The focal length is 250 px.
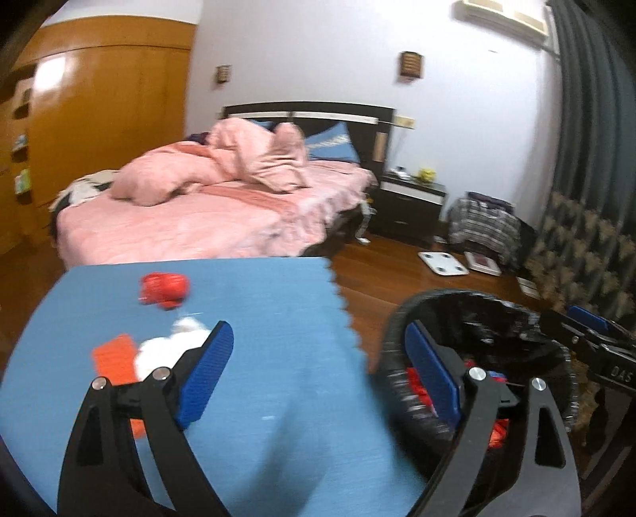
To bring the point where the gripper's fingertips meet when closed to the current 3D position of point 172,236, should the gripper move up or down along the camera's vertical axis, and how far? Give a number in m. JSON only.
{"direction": "up", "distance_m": 0.107}

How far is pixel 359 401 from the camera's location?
0.728 ft

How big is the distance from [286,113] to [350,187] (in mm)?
1264

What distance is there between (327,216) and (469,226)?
3.793 ft

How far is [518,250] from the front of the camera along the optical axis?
58.36 inches

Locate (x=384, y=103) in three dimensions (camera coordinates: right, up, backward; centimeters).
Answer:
(54.7, 134.8, -171.5)

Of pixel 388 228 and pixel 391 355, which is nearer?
pixel 391 355

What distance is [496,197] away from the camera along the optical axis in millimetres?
1610

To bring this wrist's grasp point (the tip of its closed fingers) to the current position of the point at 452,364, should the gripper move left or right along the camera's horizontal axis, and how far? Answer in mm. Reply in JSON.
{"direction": "right", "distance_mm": 49}

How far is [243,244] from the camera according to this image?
2.284ft

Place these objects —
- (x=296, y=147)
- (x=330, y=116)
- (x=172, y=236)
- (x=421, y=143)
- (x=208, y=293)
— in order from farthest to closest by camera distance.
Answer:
(x=330, y=116)
(x=421, y=143)
(x=296, y=147)
(x=172, y=236)
(x=208, y=293)

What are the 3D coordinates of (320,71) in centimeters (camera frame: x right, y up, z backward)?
(0.7, 178.5, -178.6)

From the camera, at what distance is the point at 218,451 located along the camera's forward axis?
0.505 feet

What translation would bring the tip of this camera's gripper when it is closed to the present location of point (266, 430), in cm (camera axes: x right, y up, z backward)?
(-4.9, -12.1, -5.3)

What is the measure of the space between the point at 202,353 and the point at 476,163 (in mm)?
2182

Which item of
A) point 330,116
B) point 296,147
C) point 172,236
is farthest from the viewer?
point 330,116

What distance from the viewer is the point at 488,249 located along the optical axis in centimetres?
161.4

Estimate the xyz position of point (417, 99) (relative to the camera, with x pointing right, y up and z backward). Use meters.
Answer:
(0.809, 1.350, -1.587)

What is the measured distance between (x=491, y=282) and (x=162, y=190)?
1948 millimetres

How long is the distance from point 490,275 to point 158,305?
188.8cm

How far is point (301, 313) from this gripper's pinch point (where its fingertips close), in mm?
208

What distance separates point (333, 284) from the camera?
40.7cm

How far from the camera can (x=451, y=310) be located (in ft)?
1.246

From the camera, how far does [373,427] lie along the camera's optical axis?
0.195 meters

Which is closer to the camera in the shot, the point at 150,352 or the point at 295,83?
the point at 150,352

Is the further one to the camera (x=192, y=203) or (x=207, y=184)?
(x=207, y=184)

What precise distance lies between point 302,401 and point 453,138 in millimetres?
2114
